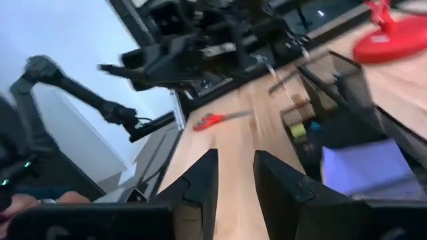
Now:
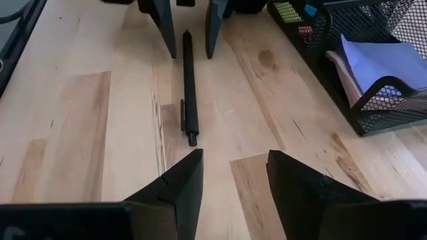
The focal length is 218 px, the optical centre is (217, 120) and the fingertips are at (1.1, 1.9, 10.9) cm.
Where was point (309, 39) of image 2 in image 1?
[308, 153]
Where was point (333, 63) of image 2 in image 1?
[320, 169]
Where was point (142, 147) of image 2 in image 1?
out of view
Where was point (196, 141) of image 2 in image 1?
out of view
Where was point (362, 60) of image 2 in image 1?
[339, 167]
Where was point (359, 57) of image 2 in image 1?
[337, 166]
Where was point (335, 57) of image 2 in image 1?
[321, 164]
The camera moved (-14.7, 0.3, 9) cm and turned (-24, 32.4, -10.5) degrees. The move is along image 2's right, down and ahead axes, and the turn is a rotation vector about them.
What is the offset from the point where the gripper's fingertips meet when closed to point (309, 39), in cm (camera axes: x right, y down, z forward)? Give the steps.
Match in image 1: (308, 153)
Lens distortion: small
Corrected for the turn = (308, 153) rotated by (24, -32.4, 10.5) degrees = (180, 63)
Disparity in x = 180 - 309 = -129 px
Pixels from centre = 180 - 217 = -37 px
Depth = (focal length × move right - pixels from centre × move ahead) / disparity = (218 × (-14.7) - (-37) × 9) / (-129) = (-3204.6 - (-333)) / (-129) = -2871.6 / (-129) = 22.3 cm
Right of the camera ≈ 9.4 cm
Down from the camera ≈ -8.4 cm
Offset = (right, down, depth) - fingertips = (9.4, -8.4, 22.3) - (1.1, 1.9, 10.9) = (8.3, -10.3, 11.4) cm
Between the fingers? no
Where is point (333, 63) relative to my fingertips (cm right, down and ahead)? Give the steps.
Match in image 1: (320, 169)
Lens distortion: small
Corrected for the turn = (320, 169) rotated by (24, -32.4, 10.5) degrees = (187, 79)
Disparity in x = 187 - 333 = -146 px
Pixels from centre = 187 - 217 = -30 px
Depth = (focal length × move right - pixels from centre × move ahead) / disparity = (218 × (-14.7) - (-30) × 9) / (-146) = (-3204.6 - (-270)) / (-146) = -2934.6 / (-146) = 20.1 cm
Right of the camera ≈ 10.9 cm
Down from the camera ≈ -5.4 cm
Offset = (right, down, depth) - fingertips = (10.9, -5.4, 20.1) - (1.1, 1.9, 10.9) = (9.8, -7.3, 9.2) cm
Between the fingers? no
